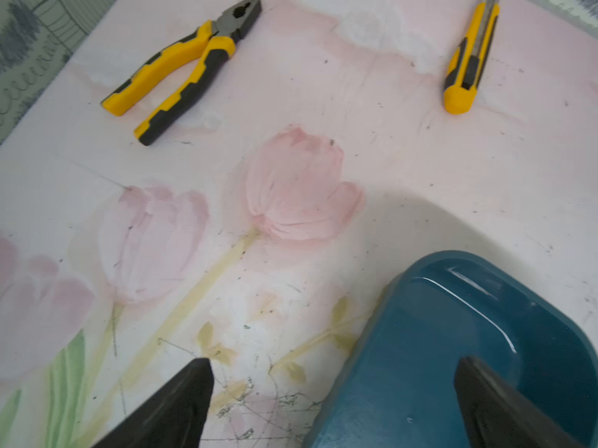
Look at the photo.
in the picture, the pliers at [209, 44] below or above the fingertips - above
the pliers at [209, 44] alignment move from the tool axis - left 11.9 cm / up 12.2 cm
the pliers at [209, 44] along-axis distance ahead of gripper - 23.0 cm
